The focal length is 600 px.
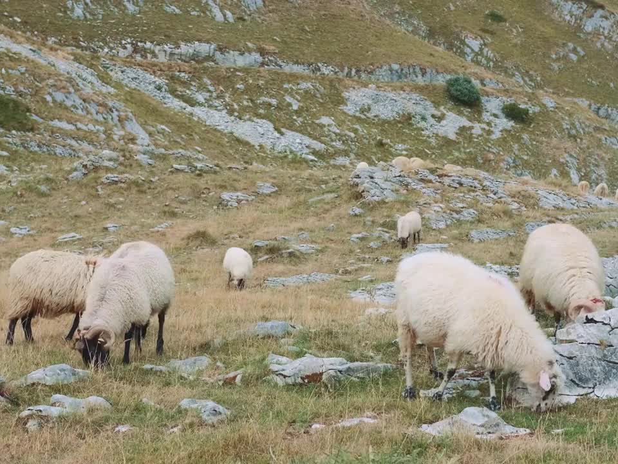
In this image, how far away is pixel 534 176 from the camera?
176ft

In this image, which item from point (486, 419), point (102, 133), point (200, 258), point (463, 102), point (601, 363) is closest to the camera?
point (486, 419)

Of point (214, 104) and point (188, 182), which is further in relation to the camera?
point (214, 104)

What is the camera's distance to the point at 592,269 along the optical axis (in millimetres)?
11424

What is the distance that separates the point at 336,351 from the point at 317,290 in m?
6.96

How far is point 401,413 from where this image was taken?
718cm

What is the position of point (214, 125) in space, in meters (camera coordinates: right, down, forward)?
(-7.37, -8.27, 46.71)

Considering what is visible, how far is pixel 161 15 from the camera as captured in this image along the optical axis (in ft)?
199

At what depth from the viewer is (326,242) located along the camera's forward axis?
23.8m

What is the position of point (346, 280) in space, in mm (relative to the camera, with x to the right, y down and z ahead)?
(1161, 1511, 18973)

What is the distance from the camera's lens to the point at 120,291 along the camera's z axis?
10.2 metres

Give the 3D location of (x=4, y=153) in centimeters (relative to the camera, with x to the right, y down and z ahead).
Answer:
(-1667, -429, 3238)

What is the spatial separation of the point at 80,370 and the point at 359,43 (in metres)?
62.7

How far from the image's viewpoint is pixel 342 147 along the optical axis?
49.7 m

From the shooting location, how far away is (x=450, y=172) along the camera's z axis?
3214 centimetres

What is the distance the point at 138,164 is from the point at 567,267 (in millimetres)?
24917

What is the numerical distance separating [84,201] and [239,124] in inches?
858

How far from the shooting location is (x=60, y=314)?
38.1 feet

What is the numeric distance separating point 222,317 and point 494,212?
18141 mm

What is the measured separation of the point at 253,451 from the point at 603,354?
18.4ft

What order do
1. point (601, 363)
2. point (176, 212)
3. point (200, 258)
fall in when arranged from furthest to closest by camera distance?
1. point (176, 212)
2. point (200, 258)
3. point (601, 363)

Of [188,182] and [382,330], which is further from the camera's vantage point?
[188,182]

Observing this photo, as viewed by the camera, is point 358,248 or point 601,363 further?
point 358,248
